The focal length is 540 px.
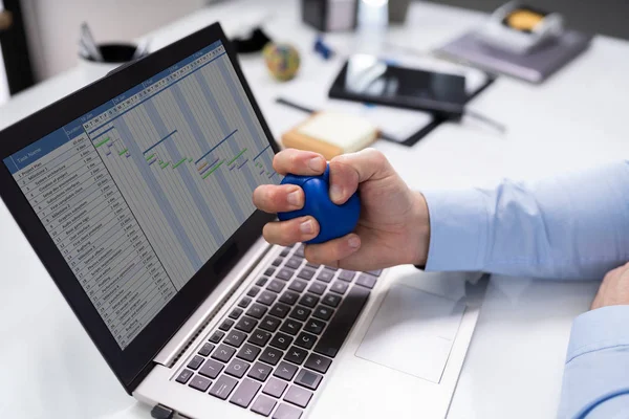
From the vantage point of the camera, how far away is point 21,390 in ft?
1.49

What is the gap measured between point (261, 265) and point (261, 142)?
0.13m

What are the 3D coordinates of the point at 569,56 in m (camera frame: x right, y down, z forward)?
(0.49, -0.29, 1.04)

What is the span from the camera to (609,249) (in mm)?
564

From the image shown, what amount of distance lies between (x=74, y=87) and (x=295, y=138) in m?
0.41

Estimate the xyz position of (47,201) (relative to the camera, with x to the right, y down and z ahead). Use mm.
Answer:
(-191, -6, 391)

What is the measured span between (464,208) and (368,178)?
0.13 metres

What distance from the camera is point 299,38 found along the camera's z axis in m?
1.14

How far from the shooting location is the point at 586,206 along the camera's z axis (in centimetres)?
58

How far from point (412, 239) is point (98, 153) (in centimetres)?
31

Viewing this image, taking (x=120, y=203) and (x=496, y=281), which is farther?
(x=496, y=281)

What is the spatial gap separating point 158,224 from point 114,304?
0.08 meters

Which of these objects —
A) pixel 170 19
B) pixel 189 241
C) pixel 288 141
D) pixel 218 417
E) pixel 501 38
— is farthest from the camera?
pixel 170 19

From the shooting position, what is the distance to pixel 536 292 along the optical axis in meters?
0.56

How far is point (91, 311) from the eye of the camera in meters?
0.41

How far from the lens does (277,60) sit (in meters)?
0.95

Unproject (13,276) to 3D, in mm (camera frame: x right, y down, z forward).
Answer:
(-314, 69, 568)

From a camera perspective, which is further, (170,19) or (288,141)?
(170,19)

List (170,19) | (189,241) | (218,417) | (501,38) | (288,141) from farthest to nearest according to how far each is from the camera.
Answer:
1. (170,19)
2. (501,38)
3. (288,141)
4. (189,241)
5. (218,417)

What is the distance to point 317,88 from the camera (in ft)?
3.10

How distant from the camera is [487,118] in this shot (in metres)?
0.87

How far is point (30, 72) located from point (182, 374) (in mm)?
1544
